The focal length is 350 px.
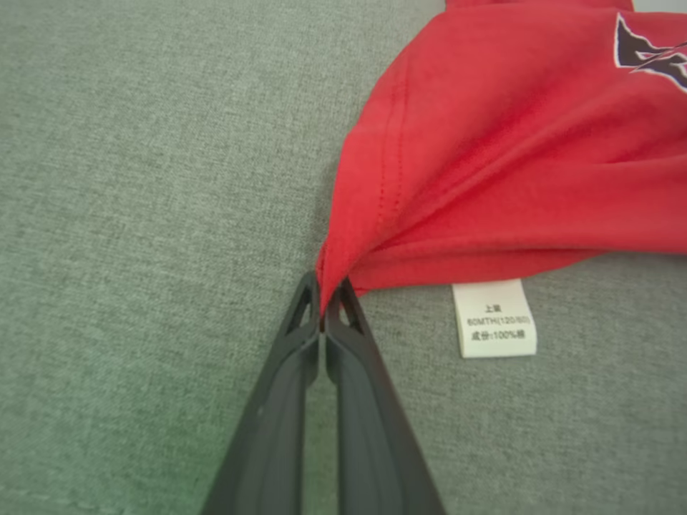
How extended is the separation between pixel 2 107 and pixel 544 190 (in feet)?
0.654

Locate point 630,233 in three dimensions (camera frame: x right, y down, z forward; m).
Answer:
(0.102, -0.009, 0.129)

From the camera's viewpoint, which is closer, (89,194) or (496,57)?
(89,194)

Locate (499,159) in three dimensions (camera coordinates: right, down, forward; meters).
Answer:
(0.055, -0.035, 0.128)

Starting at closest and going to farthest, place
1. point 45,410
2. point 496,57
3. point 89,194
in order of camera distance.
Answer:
point 45,410
point 89,194
point 496,57

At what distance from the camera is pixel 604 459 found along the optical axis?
0.108 meters

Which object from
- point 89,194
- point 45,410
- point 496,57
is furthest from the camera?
point 496,57

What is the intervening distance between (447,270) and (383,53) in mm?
115

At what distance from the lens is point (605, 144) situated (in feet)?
0.468

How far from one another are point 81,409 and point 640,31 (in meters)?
0.293

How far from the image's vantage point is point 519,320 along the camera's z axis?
11.8cm

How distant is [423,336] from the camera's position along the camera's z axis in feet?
0.362

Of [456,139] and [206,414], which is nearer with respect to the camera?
[206,414]

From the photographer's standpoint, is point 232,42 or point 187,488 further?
point 232,42

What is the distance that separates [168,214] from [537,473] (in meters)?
0.135

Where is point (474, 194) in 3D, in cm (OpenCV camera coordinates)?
(4.6, -2.2, 12.7)

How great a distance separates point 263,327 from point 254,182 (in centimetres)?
5.0

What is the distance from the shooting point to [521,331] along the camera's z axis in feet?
0.382

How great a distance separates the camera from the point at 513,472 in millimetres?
103

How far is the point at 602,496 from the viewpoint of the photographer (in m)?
0.106

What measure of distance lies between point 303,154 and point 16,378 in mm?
109

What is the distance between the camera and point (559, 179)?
132 mm

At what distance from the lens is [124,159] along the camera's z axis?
0.112 meters
